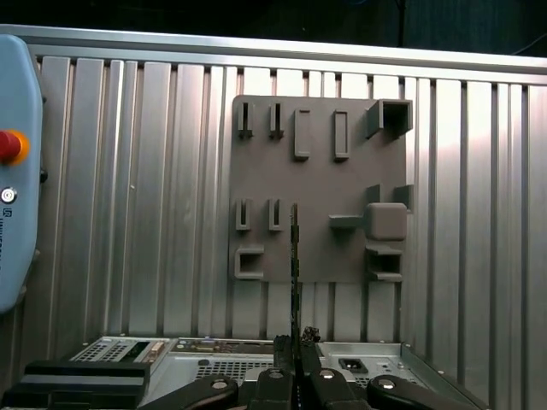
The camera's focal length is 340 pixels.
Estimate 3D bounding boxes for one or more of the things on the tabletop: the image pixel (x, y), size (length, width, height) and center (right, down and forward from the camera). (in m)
gray plastic fixture board: [342, 161]; [0.213, 0.201, 0.144]; [0.055, -0.023, 0.330] m

